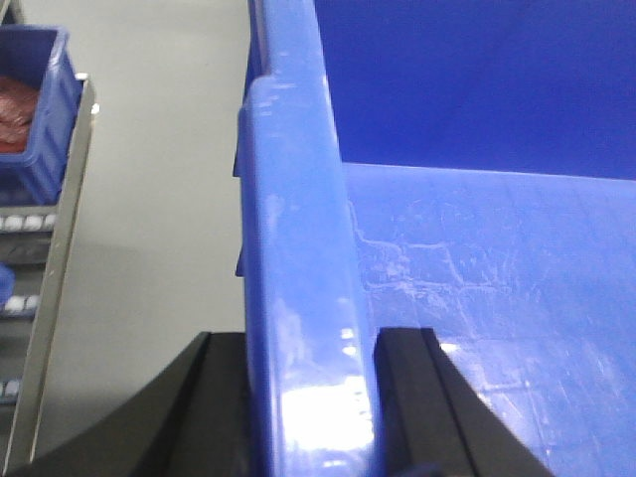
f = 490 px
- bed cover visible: No.
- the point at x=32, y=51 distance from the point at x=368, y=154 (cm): 98.9
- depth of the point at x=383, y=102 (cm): 28.2
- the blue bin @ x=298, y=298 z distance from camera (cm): 9.5
